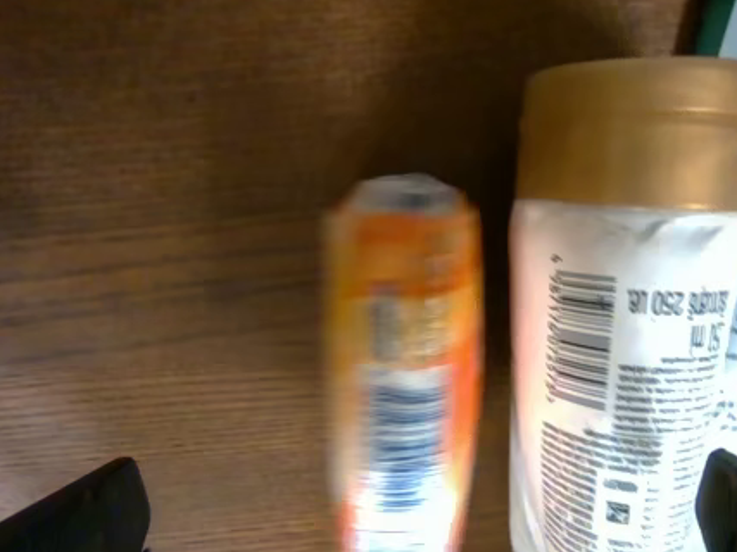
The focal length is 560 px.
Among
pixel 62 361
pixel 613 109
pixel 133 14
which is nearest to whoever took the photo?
pixel 613 109

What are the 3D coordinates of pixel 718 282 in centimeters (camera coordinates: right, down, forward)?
(6.5, 0.1, 9.7)

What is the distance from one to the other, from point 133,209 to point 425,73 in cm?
7.8

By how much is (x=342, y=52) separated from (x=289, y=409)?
93mm

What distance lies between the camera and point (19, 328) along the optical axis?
0.150m

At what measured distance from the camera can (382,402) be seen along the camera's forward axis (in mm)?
99

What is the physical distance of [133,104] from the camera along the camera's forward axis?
5.36 inches

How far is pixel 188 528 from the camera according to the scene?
166 millimetres

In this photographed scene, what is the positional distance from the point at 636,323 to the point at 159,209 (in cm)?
11.1

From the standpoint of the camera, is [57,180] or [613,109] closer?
[613,109]

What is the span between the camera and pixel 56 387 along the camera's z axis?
15.4 centimetres

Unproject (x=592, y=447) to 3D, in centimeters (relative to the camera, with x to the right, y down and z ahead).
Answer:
(4.4, 3.3, 10.4)

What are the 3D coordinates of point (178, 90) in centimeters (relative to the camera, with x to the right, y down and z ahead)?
(-4.3, -4.3, 13.5)

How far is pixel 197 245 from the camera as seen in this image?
0.475ft

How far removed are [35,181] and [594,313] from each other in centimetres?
13.0

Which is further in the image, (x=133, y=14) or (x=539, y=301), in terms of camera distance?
(x=133, y=14)

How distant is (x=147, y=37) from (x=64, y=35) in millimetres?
18

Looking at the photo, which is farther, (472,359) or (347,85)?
(347,85)

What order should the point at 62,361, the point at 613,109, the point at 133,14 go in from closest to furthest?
the point at 613,109, the point at 133,14, the point at 62,361

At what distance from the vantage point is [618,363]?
10.0 centimetres

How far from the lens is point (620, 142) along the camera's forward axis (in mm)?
94

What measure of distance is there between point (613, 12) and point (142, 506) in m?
0.146

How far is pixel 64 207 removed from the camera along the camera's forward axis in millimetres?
142
